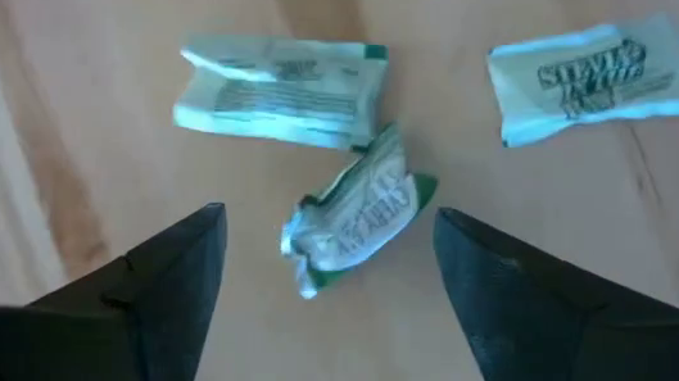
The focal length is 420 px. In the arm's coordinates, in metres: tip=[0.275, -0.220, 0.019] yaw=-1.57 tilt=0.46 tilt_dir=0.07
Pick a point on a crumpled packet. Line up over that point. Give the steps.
Crumpled packet: at (360, 211)
Going straight down, the gripper lands at: (336, 226)
Gap right in the picture ≈ 0.007 m
Gap up in the picture ≈ 0.004 m
Picture right, in the arm's axes = (cos(yaw), sin(yaw)) = (cos(-1.57), sin(-1.57)) = (0.001, -1.000)
Picture up, in the arm's axes = (-sin(yaw), cos(yaw)) = (1.000, 0.001)
Move = gap right · picture right + gap up · picture up = 0.007 · (0.001, -1.000) + 0.004 · (1.000, 0.001) = (0.004, -0.007) m
Goal = tip + move = (0.275, -0.220) + (0.004, -0.007) = (0.279, -0.227) m
Length of the move = √(0.004² + (-0.007)²) = 0.008 m
Lined up before the move (within 0.02 m)? 0.008 < 0.02, so yes
